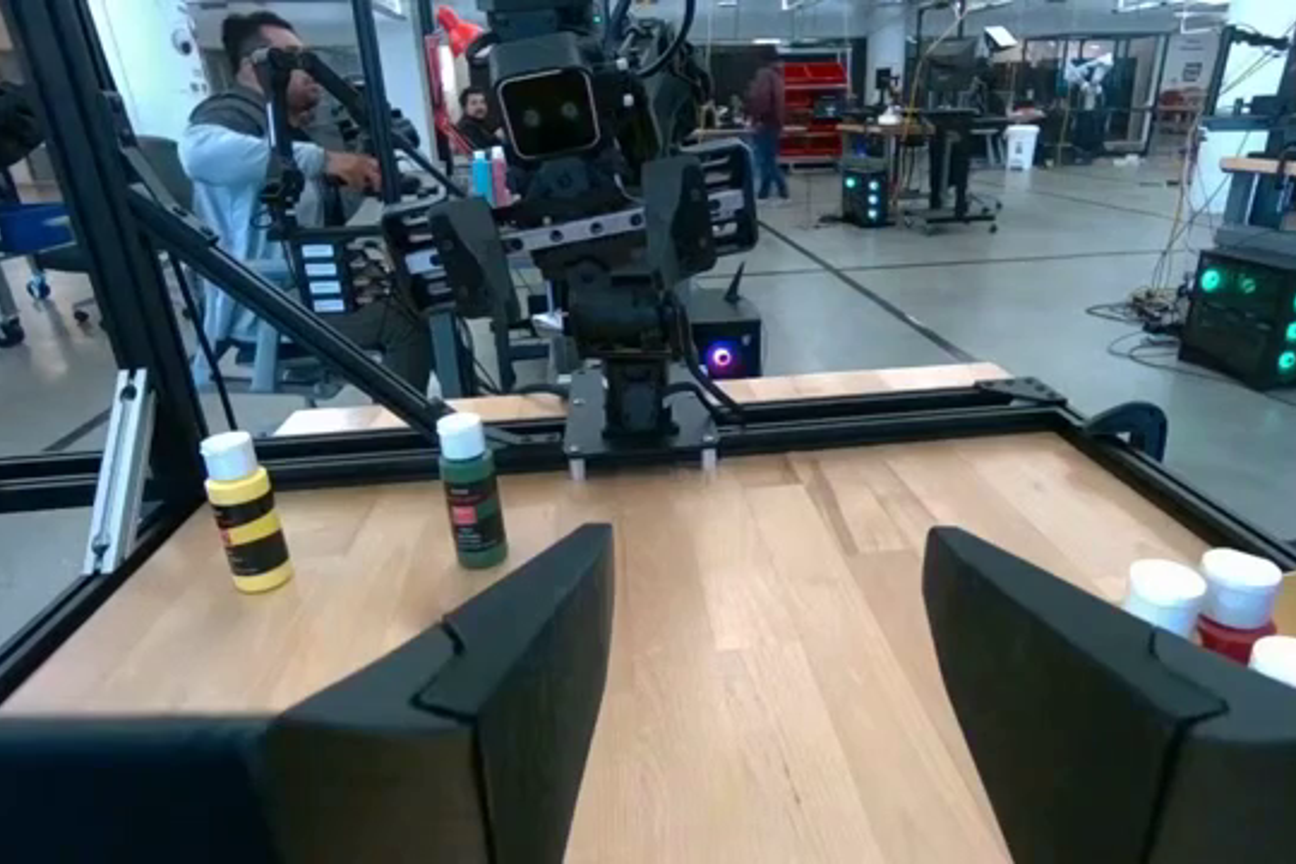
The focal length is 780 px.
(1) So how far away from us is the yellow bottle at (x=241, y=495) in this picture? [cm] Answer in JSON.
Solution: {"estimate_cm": 46.9}
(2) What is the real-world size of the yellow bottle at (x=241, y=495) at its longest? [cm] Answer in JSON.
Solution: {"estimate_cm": 10.2}
